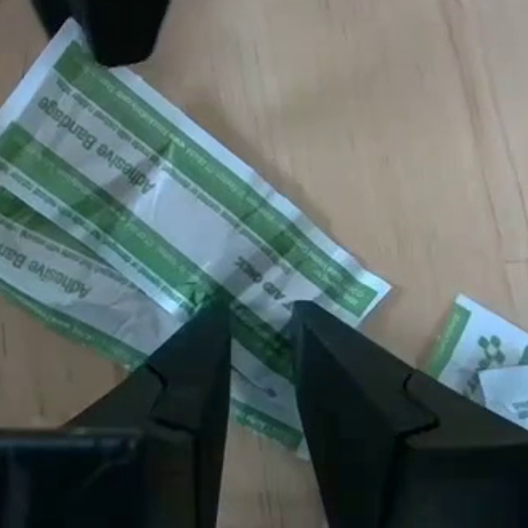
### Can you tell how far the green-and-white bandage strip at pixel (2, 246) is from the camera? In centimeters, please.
~10.9 cm

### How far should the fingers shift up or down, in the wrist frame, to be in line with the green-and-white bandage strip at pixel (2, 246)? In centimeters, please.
Up by 1.8 cm

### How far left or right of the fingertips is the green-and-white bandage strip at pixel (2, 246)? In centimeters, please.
Left by 5.4 cm

